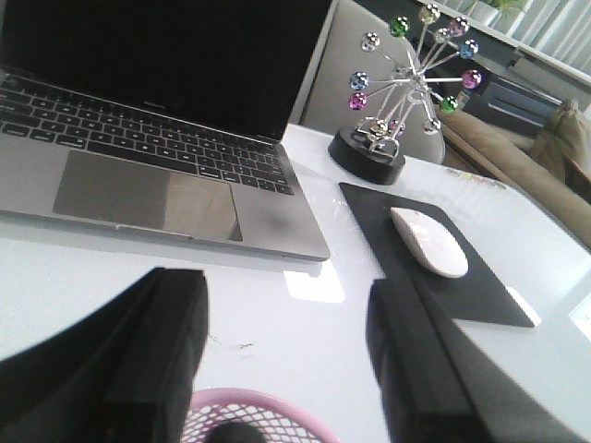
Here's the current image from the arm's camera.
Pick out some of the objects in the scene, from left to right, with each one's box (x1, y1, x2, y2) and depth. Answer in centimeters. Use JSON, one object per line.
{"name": "gray laptop", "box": [0, 0, 330, 260], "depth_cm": 49.4}
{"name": "pink mesh basket", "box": [181, 389, 340, 443], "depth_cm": 15.2}
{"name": "gray sofa", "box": [292, 0, 591, 247], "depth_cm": 145.5}
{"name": "colorful ball kinetic sculpture", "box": [329, 5, 482, 185], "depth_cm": 60.2}
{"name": "black round object", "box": [329, 126, 405, 185], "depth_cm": 59.5}
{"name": "black mouse pad", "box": [339, 183, 534, 327], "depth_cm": 46.6}
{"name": "white computer mouse", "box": [391, 207, 468, 278], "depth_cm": 46.5}
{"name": "brown cushion", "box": [527, 99, 591, 183], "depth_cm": 148.8}

